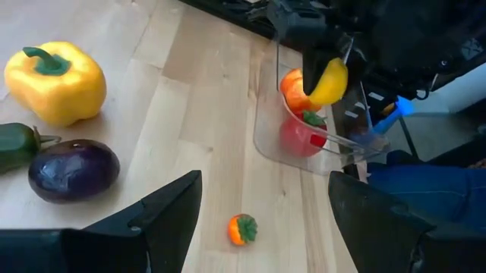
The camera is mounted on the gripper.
Going by the picture from the wrist, should the gripper shift up or shift down to point at the yellow pepper located at 55,78?
Options: down | up
up
Along the tool's pointing axis, how far past the tip is the purple fruit located at 74,167?
Options: 0.050 meters | 0.091 meters
0.091 meters
How far ahead along the tool axis is the yellow pepper located at 55,78 from the TCP?
Options: 0.129 meters | 0.088 meters
0.129 meters
Say whether the arm needs to shift left or right to align with the purple fruit located at 74,167.
Options: right | left
left
The yellow pepper located at 55,78 on the left side of the tool?
Options: Yes | No
Yes
